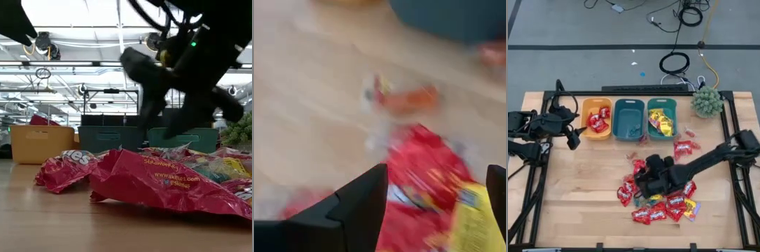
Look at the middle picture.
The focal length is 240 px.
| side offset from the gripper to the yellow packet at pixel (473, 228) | Right: 1.9 cm. |
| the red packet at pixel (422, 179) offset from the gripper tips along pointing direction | 3.2 cm. |
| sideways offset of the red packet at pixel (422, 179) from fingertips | Left: 0.6 cm. |
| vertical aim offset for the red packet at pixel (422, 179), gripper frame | Down: 2.5 cm. |
